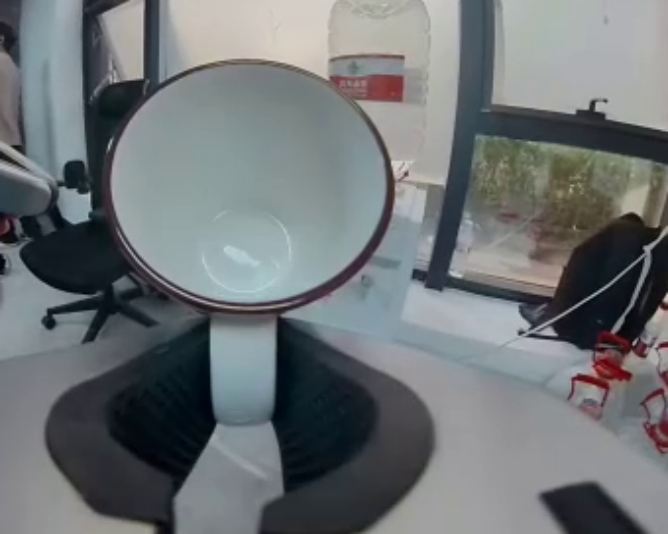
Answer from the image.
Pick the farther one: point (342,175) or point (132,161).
point (342,175)

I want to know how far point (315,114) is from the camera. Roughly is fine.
approx. 10 cm

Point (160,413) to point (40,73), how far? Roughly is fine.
approx. 306 cm

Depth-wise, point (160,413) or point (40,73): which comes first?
point (160,413)

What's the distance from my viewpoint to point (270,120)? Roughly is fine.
approx. 10 cm

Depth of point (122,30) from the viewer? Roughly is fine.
approx. 129 cm

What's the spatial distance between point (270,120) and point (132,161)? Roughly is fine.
approx. 5 cm

